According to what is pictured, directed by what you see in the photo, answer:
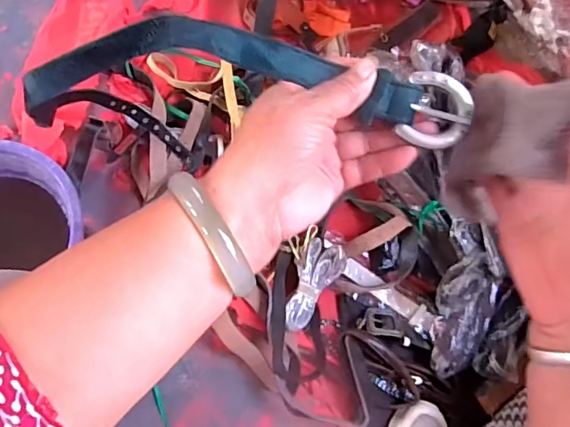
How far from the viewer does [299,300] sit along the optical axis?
781 mm

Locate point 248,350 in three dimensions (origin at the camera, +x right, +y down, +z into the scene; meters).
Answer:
(-0.054, 0.190, 0.744)

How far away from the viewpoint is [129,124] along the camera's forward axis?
84.6 centimetres

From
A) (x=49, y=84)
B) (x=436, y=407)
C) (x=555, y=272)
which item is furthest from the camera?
(x=436, y=407)

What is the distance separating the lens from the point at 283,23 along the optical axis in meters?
0.940

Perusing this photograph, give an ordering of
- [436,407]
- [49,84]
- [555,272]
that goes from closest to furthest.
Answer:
[555,272], [49,84], [436,407]

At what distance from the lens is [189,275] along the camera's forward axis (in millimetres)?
250

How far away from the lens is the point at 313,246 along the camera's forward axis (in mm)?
796

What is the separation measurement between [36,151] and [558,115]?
0.672 meters

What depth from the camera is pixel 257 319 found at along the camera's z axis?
78.8 centimetres

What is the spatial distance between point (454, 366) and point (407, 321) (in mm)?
86

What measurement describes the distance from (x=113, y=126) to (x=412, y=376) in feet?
2.025

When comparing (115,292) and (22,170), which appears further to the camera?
(22,170)

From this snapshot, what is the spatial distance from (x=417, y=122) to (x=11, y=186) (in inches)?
29.46

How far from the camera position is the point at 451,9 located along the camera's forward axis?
41.32 inches

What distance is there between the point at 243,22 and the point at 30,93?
65.8 cm

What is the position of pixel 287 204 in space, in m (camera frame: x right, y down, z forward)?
(0.000, -0.006, 0.273)

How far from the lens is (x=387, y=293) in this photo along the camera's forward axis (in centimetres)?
83.0

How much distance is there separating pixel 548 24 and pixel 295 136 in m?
0.963

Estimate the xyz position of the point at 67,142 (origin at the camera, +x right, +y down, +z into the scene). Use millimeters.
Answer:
(-347, -114, 773)

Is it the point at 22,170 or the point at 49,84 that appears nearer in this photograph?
the point at 49,84

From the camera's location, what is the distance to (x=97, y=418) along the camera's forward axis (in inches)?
9.79

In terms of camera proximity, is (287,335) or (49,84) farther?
(287,335)
